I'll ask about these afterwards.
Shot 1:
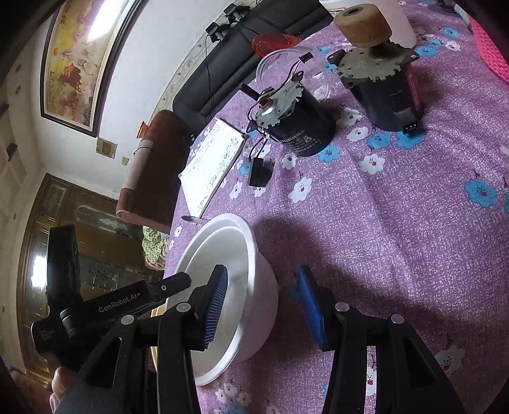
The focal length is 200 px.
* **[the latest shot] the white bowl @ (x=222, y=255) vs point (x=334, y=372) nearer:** point (x=334, y=372)
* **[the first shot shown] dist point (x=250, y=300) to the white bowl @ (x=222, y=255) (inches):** 3.2
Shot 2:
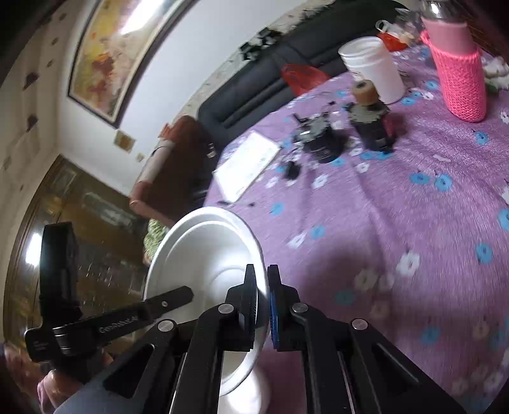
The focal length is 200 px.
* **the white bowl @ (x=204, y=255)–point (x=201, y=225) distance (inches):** 1.2
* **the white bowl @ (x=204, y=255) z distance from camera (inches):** 6.8
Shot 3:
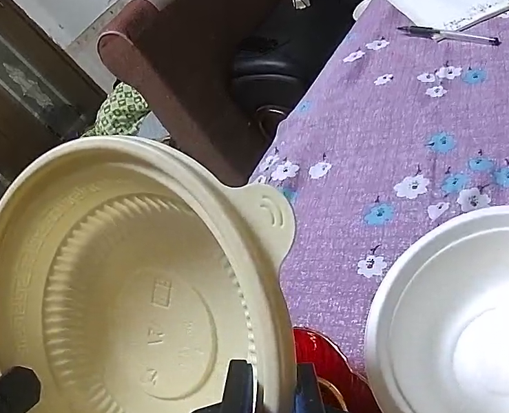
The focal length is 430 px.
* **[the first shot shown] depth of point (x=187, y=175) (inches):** 16.4
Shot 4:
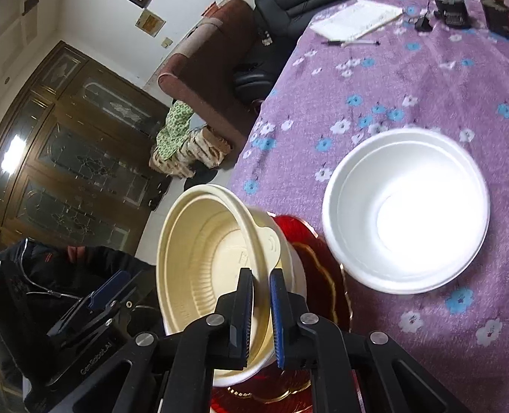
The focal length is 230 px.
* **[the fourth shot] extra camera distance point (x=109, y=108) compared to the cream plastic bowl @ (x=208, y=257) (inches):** 88.7
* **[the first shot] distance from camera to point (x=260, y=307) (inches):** 4.5
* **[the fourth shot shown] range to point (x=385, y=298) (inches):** 6.1
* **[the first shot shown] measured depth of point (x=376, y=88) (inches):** 3.2
